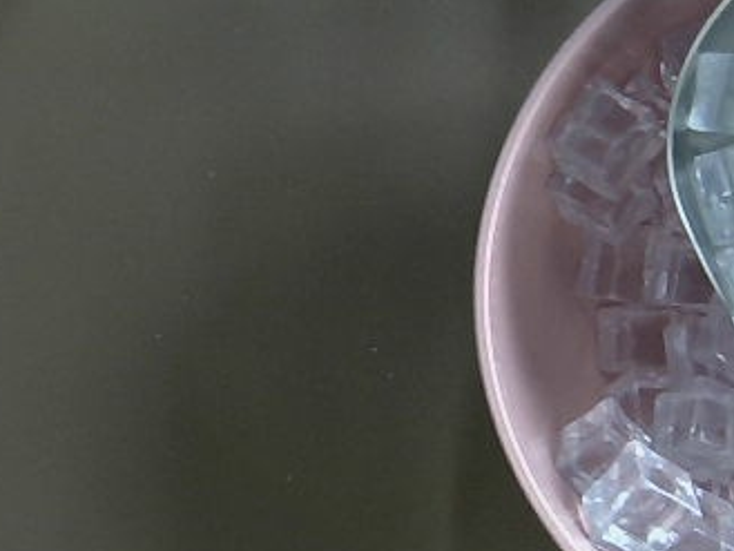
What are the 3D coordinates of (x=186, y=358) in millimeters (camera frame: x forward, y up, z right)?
(356, -29, -63)

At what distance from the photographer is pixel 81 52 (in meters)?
0.372

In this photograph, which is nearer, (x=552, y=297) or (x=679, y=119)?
(x=679, y=119)

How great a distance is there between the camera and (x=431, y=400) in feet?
1.141

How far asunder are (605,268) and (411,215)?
7.1 cm

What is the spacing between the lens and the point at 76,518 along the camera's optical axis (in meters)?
0.353

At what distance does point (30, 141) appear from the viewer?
0.370 m

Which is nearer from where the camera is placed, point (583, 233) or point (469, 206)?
point (583, 233)

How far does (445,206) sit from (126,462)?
142 mm

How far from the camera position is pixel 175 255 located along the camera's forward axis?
361mm

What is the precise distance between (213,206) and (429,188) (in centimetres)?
7.6

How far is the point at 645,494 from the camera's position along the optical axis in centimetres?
27.0

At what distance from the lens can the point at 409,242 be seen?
0.355m

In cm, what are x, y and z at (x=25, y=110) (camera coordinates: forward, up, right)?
(37.2, 5.9, -12.2)

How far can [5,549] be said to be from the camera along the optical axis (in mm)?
353

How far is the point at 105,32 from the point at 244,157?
68 mm

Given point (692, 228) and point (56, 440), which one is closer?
point (692, 228)

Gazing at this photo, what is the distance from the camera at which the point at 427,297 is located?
1.155ft

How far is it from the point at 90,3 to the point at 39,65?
0.029 metres

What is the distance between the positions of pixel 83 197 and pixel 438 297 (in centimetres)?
13.0

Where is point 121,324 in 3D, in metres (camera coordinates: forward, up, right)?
(0.360, -0.017, -0.086)

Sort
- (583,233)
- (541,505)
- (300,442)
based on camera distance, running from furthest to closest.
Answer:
1. (300,442)
2. (583,233)
3. (541,505)

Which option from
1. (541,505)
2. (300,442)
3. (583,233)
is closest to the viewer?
(541,505)
